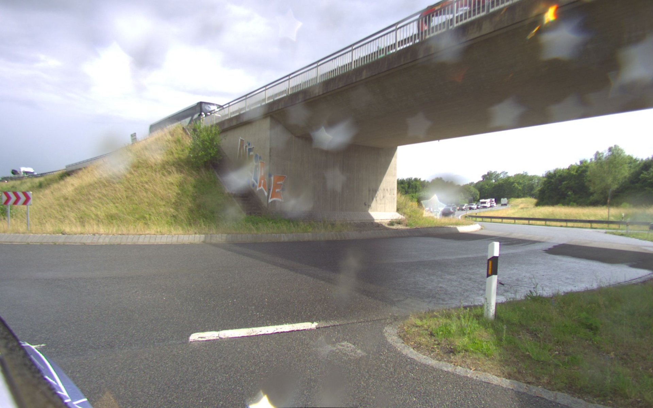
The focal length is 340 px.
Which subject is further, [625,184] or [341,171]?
[625,184]

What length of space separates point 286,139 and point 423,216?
523 inches

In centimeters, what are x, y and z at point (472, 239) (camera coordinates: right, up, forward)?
(636, -150, 1423)

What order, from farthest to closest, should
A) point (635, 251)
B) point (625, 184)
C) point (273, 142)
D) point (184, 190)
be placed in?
point (625, 184) > point (273, 142) > point (184, 190) > point (635, 251)

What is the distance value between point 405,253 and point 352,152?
13366mm

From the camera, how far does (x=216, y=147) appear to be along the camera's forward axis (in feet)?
63.2

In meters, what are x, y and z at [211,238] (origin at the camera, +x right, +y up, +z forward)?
(-3.78, -1.19, 11.61)

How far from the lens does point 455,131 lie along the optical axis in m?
18.6

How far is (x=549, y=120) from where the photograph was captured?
16314mm

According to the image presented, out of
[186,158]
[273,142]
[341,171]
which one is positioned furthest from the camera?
[341,171]

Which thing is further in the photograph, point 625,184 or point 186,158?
point 625,184

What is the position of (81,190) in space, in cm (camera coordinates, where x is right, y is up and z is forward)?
(-1273, 63, 1797)

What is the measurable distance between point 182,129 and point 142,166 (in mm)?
4936

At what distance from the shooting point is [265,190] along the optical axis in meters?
18.6

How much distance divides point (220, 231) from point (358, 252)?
5.30 meters

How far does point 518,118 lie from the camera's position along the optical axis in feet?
52.1

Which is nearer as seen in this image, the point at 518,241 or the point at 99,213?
the point at 518,241

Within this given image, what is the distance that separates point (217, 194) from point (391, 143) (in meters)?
11.6

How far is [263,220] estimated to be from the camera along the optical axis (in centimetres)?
1659

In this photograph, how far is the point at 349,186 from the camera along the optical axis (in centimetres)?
2244

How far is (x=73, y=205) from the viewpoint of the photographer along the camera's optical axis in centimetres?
1661

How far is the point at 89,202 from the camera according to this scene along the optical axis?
1680cm

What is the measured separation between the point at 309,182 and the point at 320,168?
3.88 feet
